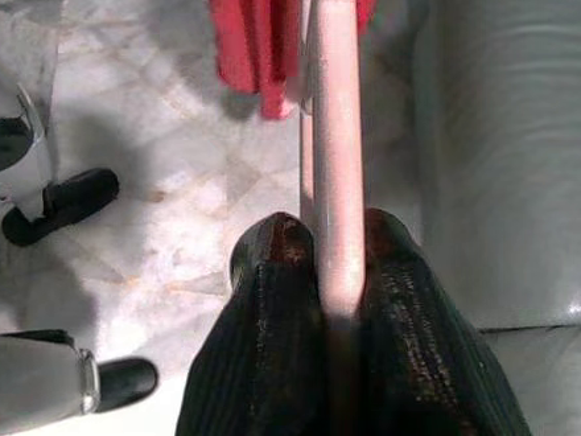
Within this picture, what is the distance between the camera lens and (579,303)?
1.621 ft

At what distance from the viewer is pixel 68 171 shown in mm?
856

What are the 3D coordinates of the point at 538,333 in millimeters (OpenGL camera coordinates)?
(232, -108, -502)

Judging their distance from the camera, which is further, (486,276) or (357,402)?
(486,276)

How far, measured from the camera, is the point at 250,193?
34.73 inches

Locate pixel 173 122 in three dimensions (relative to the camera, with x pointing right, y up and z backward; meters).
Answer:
(-0.199, 0.163, -0.901)

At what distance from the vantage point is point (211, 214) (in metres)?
0.865

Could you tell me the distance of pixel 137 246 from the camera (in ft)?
2.738

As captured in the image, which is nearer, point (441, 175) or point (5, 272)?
point (441, 175)

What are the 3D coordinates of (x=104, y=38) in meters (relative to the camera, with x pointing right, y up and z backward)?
(-0.330, 0.319, -0.931)

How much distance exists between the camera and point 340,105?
0.075 meters

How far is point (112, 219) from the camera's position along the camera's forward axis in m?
0.842

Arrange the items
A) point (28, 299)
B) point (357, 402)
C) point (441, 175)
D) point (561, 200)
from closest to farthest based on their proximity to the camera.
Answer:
point (357, 402)
point (561, 200)
point (441, 175)
point (28, 299)

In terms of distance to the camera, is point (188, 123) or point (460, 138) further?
point (188, 123)

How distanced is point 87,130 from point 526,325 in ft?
2.358

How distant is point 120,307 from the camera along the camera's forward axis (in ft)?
2.644

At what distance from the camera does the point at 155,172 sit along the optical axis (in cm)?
87.3

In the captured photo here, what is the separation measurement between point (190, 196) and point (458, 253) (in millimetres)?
452

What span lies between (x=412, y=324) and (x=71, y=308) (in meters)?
0.818

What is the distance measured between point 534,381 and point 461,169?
0.750 ft

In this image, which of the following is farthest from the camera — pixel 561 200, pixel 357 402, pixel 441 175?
pixel 441 175

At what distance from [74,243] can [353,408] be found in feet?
2.725
